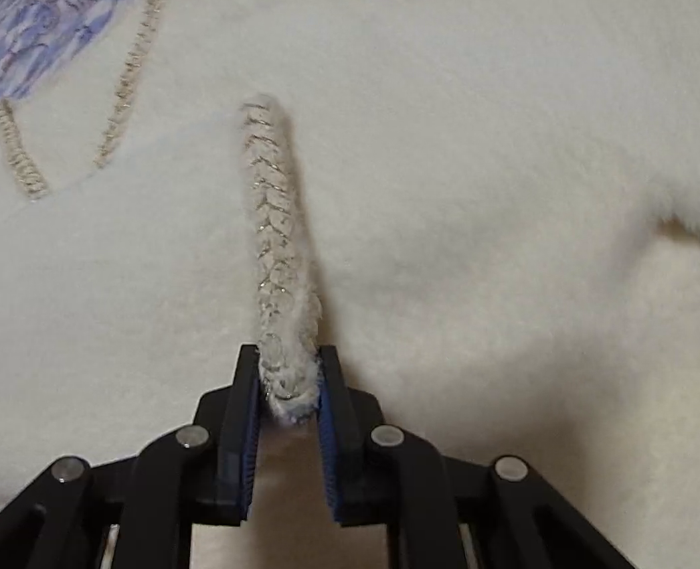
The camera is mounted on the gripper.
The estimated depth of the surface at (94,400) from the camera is 0.153 metres.
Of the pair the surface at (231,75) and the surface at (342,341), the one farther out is the surface at (231,75).
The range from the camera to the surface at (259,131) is 0.151 metres.
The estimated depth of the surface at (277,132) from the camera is 0.152 metres.
